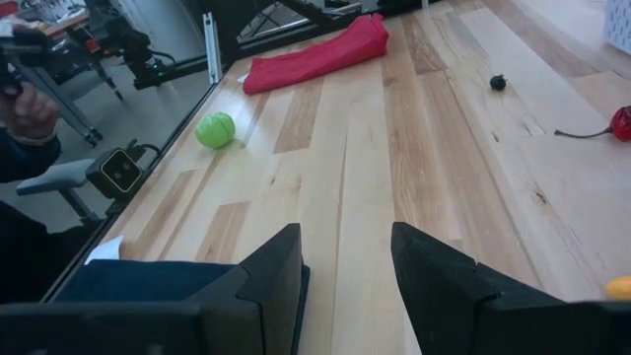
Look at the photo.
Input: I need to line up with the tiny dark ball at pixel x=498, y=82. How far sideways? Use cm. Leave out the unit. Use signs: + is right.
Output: +17.5
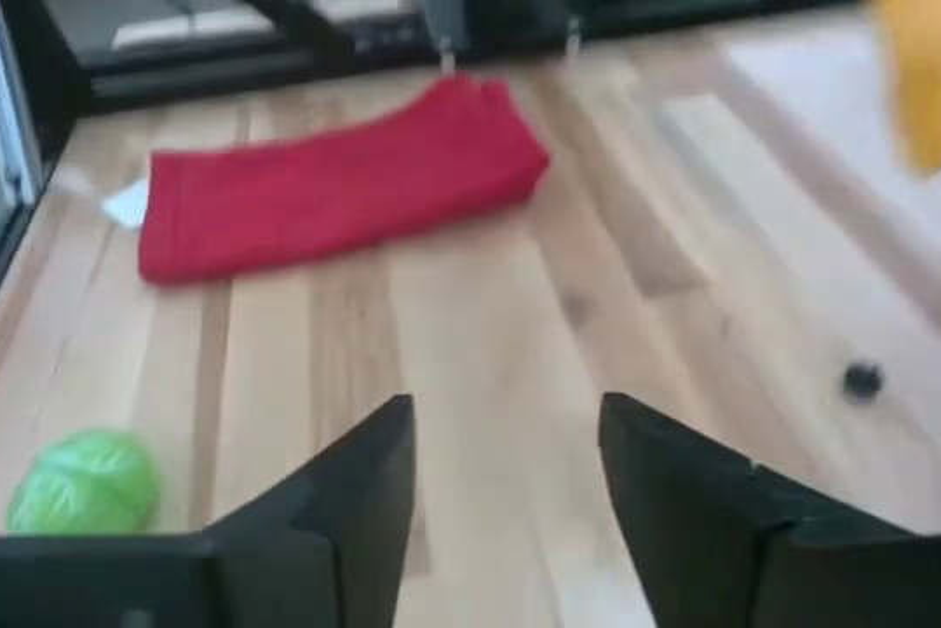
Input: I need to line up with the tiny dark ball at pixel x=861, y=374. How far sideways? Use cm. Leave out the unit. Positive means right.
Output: +17.2
